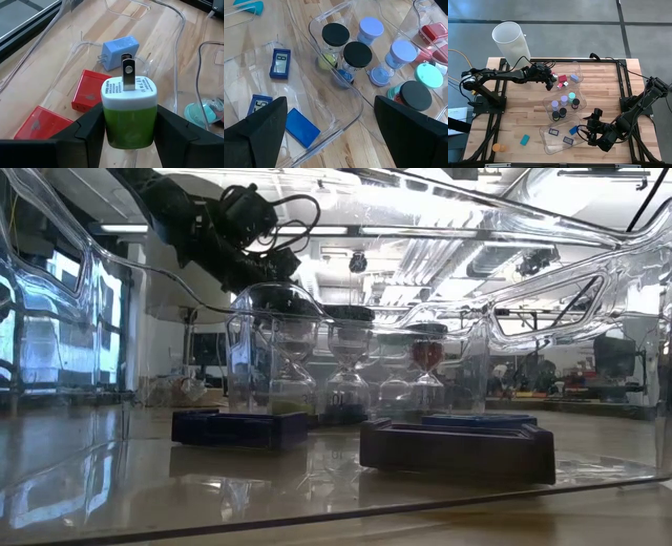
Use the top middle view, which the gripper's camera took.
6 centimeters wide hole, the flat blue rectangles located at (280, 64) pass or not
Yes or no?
Yes

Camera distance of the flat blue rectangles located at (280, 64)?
34.1 centimeters

